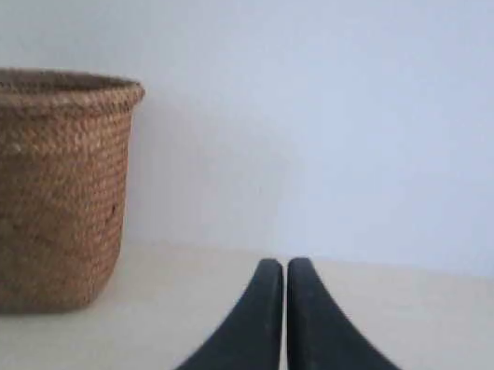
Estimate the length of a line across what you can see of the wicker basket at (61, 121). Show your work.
True span ≈ 30.7 cm
Edge pixels: (68, 73), (68, 309)
Span in pixels = 309 − 73 = 236 px
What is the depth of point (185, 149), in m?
0.659
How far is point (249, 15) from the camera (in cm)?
60.5
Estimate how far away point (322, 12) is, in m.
0.604
